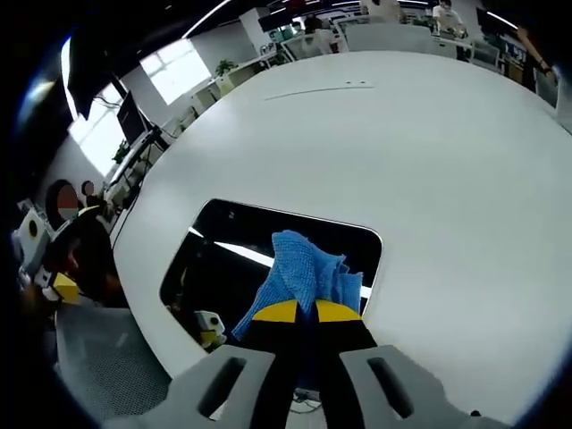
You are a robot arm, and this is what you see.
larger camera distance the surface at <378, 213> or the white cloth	no white cloth in this image
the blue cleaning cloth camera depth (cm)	10.9
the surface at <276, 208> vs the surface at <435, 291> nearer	surface at <435, 291>
